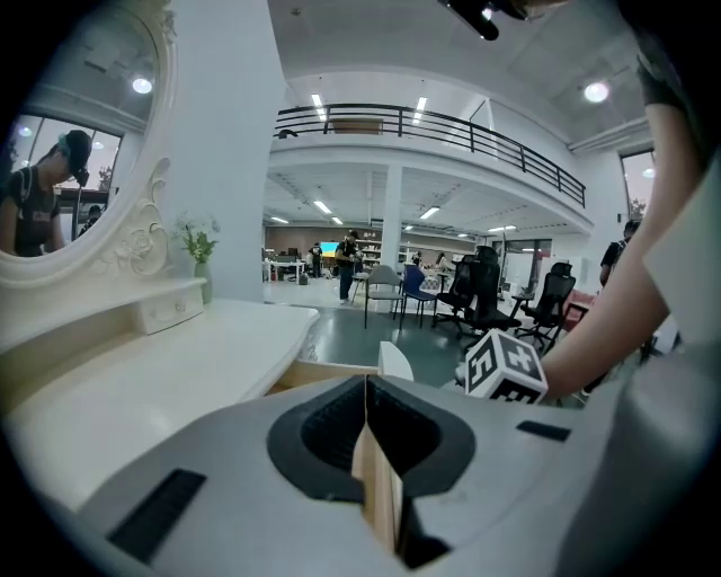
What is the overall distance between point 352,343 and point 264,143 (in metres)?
1.901

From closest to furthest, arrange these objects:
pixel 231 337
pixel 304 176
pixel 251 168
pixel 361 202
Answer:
pixel 231 337, pixel 251 168, pixel 304 176, pixel 361 202

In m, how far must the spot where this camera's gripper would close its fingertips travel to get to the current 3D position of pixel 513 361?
0.143

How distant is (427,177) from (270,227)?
442.9 centimetres

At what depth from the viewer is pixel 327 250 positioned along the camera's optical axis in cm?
452.4

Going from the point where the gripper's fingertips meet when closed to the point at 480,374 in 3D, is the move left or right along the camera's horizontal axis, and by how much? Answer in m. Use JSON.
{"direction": "right", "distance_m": 0.117}

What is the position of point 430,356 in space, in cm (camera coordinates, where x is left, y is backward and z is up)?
(-73.2, -164.0, -70.8)

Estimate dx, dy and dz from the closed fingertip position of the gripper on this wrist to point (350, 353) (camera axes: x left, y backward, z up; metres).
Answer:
(0.113, -1.569, -0.605)

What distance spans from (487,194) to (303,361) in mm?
4092

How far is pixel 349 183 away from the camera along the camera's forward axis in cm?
323.6

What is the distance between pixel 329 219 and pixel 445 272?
10.970 ft

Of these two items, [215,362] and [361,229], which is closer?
[215,362]

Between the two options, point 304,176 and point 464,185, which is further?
point 304,176

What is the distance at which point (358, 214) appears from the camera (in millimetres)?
4255

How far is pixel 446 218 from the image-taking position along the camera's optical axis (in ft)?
13.608

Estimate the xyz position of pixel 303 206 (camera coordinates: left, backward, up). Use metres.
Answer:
(1.524, -4.112, 2.194)

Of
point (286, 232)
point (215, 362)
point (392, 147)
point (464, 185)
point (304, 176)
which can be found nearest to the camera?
point (215, 362)

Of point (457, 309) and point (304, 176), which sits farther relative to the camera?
point (304, 176)

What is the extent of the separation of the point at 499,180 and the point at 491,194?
0.378 metres

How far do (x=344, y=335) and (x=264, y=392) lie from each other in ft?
6.260

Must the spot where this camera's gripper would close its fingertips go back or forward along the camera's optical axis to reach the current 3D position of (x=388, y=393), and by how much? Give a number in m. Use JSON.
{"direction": "back", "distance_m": 0.031}

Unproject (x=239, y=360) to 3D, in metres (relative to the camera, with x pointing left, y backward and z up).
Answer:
(0.192, -0.223, -0.112)

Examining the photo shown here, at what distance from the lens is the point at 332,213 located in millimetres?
4280

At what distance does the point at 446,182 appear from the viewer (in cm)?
258.2

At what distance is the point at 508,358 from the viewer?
0.127 m

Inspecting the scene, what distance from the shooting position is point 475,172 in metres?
2.243

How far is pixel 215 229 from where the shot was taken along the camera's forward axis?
488 mm
